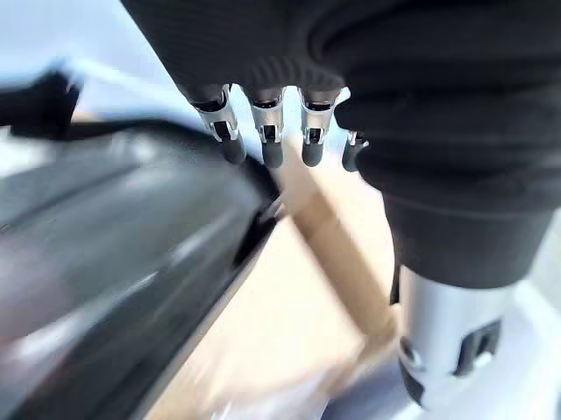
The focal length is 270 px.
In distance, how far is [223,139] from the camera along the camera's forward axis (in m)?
0.161

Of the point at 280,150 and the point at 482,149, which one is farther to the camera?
the point at 280,150

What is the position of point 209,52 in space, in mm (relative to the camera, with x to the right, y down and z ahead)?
(-19, -44, 70)

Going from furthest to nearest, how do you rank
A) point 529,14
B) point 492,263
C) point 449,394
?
point 449,394 > point 492,263 > point 529,14

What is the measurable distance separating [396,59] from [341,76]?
1.5 centimetres

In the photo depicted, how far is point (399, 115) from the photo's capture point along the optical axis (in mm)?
54

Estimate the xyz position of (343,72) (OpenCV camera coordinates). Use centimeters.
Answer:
(1.2, -3.3, 6.0)

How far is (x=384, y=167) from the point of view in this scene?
0.062 m

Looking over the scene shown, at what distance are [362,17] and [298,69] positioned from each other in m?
0.023

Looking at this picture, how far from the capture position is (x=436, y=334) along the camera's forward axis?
7.5 centimetres

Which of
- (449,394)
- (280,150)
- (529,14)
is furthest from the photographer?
(280,150)

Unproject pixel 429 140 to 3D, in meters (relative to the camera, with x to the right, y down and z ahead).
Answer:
(0.027, -0.016, 0.052)

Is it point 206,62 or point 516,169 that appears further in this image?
point 206,62

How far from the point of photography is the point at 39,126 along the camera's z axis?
8.56 inches

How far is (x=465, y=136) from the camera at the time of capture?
4.8 cm

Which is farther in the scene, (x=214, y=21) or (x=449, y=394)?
(x=449, y=394)

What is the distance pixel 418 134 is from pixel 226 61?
0.052m

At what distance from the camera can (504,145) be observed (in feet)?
0.151

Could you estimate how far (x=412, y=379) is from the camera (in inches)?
3.58

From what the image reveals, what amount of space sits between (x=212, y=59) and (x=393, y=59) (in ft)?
0.153

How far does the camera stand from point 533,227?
5.3cm
